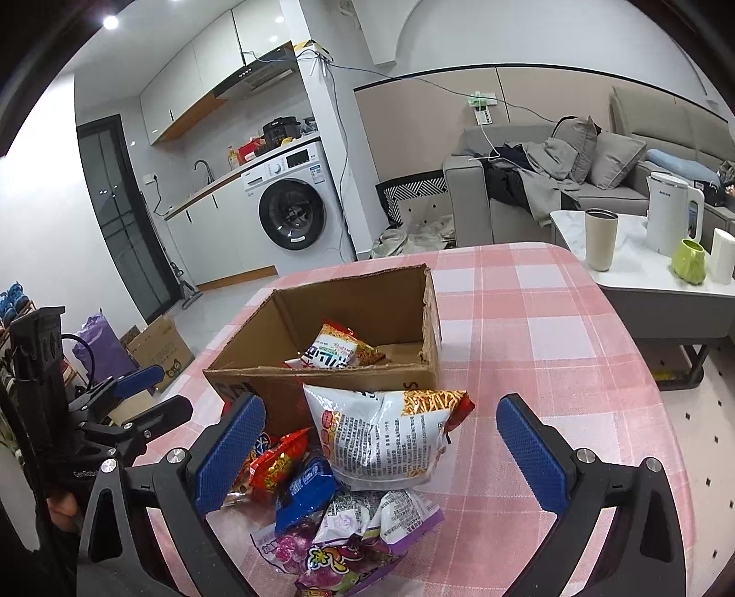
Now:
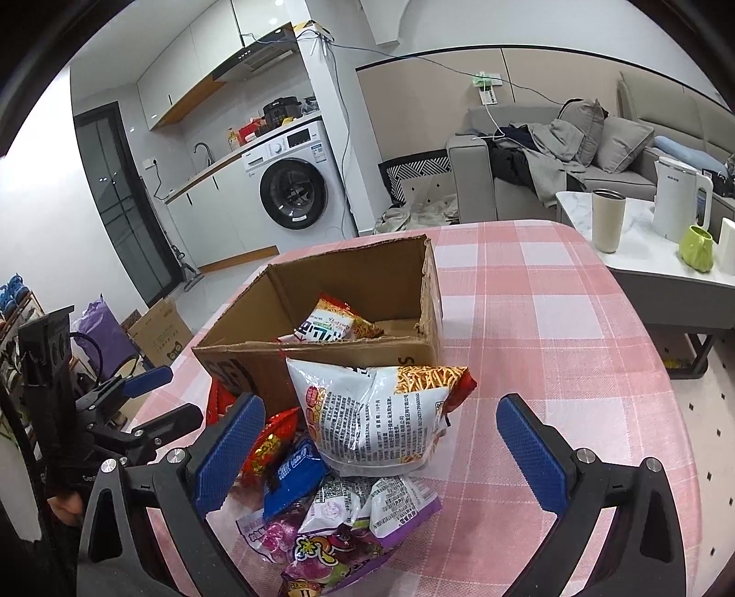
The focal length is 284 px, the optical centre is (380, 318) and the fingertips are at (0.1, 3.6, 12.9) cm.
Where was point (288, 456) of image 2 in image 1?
[299, 473]
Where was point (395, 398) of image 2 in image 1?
[402, 419]
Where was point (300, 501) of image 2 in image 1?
[312, 515]
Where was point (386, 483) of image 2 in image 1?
[394, 496]
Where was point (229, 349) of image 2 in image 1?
[242, 373]
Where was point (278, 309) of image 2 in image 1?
[283, 334]
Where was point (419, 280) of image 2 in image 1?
[420, 309]
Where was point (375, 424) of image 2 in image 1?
[384, 442]
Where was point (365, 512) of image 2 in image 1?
[375, 523]
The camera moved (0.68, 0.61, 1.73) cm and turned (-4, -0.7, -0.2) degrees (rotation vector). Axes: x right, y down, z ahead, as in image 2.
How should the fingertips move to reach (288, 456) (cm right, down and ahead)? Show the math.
Same point in image 1: (299, 473)
Lens distortion: large, but it has little effect on this depth
Without the rotation = (299, 473) rotated by (4, 0.7, 0.2) degrees = (305, 447)
Parallax in x = 305 - 288 = 17 px
Pixels from centre = 305 - 380 = -75 px
Depth = (focal length * move right - pixels from centre * move ahead) / parallax = (284 * 0.68 - (-75) * 1.73) / 17 = (193.12 - (-129.75)) / 17 = 322.87 / 17 = 19.0 cm
Right of the camera: about -7.0 cm
Down from the camera: about 10.5 cm
Offset = (right, down, depth) - fingertips = (-7.0, 10.5, 19.0) - (0.1, 3.6, 12.9) = (-7.1, 6.9, 6.1) cm
Between the fingers? no
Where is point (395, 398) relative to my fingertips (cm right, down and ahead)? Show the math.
Same point in image 1: (402, 419)
Lens distortion: small
Without the rotation = (402, 419) rotated by (4, 0.7, 0.2) degrees = (405, 397)
Parallax in x = 405 - 395 = 10 px
Pixels from centre = 405 - 380 = 25 px
Depth = (focal length * move right - pixels from centre * move ahead) / parallax = (284 * 0.68 - 25 * 1.73) / 10 = (193.12 - 43.25) / 10 = 149.87 / 10 = 15.0 cm
Right of the camera = (x - centre x) * depth / focal length = (395 - 380) * 15.0 / 284 = 0.8 cm
Down from the camera = (y - centre y) * depth / focal length = (398 - 318) * 15.0 / 284 = 4.2 cm
Offset = (right, down, depth) - fingertips = (0.8, 4.2, 15.0) - (0.1, 3.6, 12.9) = (0.7, 0.6, 2.1) cm
Between the fingers? no
